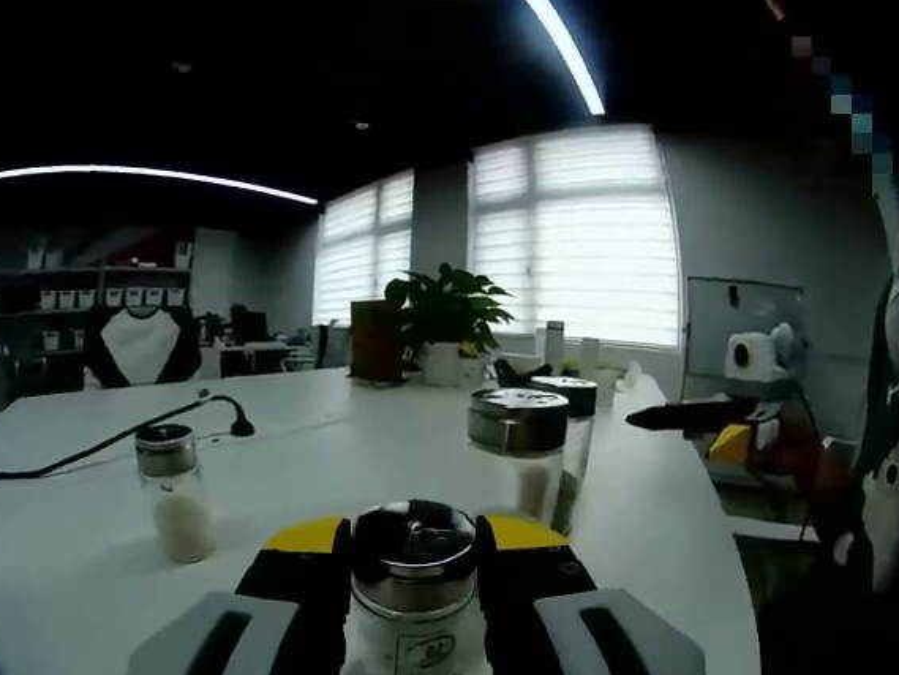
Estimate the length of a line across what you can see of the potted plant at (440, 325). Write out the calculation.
True size ≈ 30.2 cm
Edges: (404, 338), (500, 306)
Apparent size = √((500 − 404)² + (338 − 306)²) = 101 px
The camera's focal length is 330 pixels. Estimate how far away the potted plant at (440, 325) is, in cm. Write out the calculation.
Distance = focal length × true size ÷ apparent size = 330 × 30.2 ÷ 101 = 98.7 cm
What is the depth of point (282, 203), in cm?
434.0
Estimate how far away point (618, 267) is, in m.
2.02
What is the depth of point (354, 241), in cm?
383.7
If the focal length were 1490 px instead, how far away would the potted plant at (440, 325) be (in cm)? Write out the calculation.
Distance = focal length × true size ÷ apparent size = 1490 × 30.2 ÷ 101 = 445.5 cm
